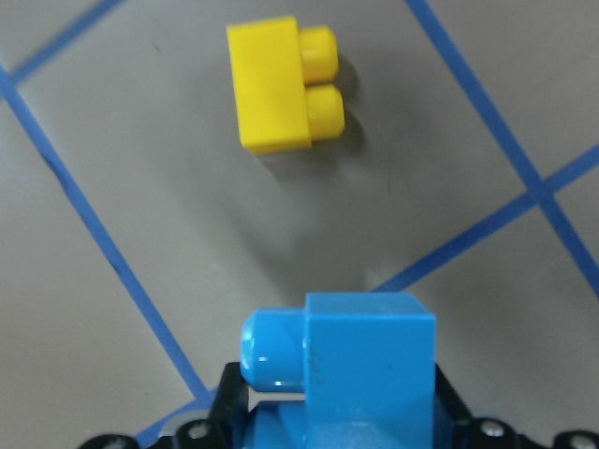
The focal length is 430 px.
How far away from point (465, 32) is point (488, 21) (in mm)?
13

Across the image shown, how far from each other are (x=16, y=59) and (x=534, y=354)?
0.34 m

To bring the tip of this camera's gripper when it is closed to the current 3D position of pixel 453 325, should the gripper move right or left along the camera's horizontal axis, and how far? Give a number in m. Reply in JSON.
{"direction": "right", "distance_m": 0.071}

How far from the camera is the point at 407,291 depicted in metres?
0.24

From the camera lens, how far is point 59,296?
258mm

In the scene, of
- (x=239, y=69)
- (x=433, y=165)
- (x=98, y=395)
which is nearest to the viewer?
(x=239, y=69)

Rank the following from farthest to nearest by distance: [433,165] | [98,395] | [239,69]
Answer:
[98,395]
[433,165]
[239,69]

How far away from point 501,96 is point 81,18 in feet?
0.78

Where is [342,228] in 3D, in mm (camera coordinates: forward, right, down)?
(241, 22, 1)

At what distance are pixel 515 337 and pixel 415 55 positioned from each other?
0.532 feet

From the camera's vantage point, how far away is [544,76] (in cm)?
22.8

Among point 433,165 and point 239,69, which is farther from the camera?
point 433,165

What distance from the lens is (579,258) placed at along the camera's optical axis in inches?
9.11

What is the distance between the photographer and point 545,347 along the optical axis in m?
0.23

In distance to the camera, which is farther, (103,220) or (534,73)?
(103,220)

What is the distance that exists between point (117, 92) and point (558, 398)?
0.30 metres

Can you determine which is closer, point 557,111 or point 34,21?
point 557,111

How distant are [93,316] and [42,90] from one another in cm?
13.6

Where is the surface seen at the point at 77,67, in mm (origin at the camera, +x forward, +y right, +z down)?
(250, -130, -92)

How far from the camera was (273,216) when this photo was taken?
244 mm

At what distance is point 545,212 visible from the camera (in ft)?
0.76

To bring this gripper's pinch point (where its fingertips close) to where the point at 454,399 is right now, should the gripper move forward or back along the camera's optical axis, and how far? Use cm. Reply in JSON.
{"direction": "back", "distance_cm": 3.4}

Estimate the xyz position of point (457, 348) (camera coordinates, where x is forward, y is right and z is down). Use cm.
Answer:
(23.9, 8.6, 6.7)

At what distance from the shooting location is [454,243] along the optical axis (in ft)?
0.78

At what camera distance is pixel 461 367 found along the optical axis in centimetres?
24.0

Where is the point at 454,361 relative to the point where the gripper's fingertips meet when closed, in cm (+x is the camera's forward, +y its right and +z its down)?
(8.0, 7.2, 1.7)

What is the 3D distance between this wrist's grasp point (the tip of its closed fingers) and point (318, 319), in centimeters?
5.0
